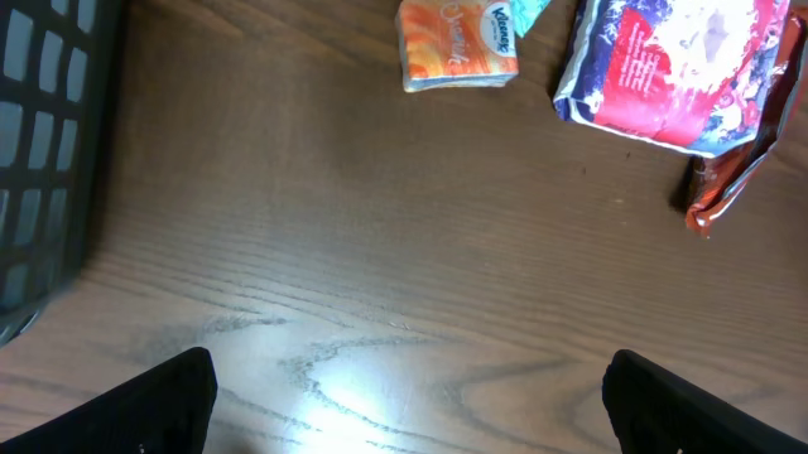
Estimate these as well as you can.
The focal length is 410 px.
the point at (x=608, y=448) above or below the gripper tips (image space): below
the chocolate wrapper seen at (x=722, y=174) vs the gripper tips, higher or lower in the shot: higher
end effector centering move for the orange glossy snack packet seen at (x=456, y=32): right 3.1 centimeters, up 7.0 centimeters
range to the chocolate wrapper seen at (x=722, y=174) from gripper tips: 30.6 centimeters
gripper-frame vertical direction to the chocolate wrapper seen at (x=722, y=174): down
